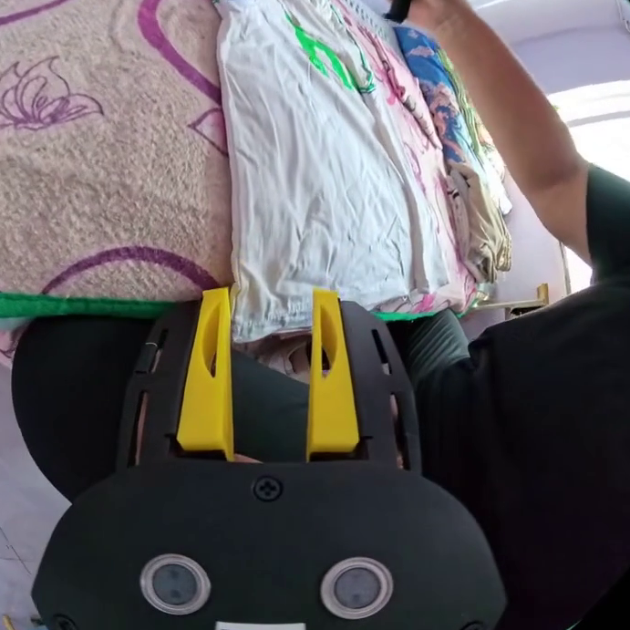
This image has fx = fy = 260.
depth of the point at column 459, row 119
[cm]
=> 105.6
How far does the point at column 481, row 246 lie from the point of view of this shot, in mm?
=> 827
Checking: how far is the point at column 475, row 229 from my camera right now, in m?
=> 0.837
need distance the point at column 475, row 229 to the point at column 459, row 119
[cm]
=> 79.6
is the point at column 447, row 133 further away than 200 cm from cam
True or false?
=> false
